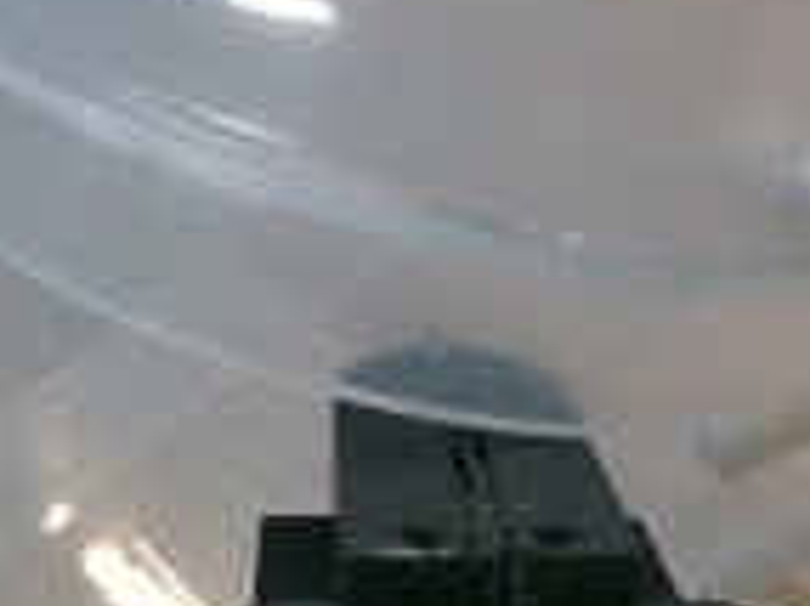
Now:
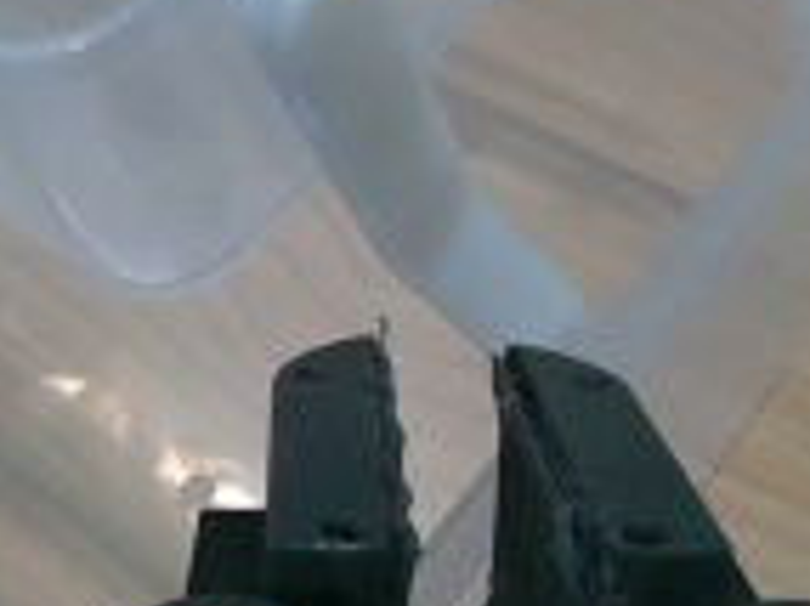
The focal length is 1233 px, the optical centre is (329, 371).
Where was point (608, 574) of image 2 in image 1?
on the gripper
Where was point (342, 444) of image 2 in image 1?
on the gripper
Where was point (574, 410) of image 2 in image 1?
on the gripper
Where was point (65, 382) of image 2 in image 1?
out of view
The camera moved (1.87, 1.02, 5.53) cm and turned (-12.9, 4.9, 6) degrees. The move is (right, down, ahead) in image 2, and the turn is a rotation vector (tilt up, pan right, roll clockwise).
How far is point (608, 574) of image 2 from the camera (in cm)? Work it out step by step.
In image 1: it moves with the camera, so can't triangulate
Estimated depth ≈ 7.5 cm
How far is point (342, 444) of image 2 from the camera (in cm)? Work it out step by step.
In image 1: it moves with the camera, so can't triangulate
Estimated depth ≈ 9.3 cm
